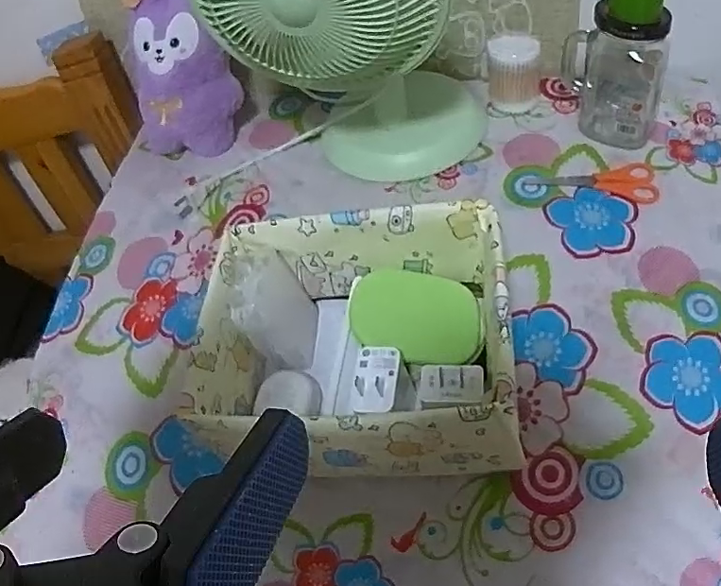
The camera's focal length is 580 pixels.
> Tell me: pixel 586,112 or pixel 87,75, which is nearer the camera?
Pixel 586,112.
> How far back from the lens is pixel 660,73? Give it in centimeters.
Around 45.4 centimeters.
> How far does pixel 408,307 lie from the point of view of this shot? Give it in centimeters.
Around 40.8 centimeters.
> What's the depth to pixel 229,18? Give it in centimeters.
Around 41.0 centimeters.
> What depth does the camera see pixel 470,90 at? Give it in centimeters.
Around 63.0 centimeters.
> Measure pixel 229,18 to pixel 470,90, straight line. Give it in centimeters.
Around 32.1 centimeters.
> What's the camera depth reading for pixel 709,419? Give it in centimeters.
Around 35.1 centimeters.
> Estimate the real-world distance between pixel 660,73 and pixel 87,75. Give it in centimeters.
Around 65.3 centimeters.
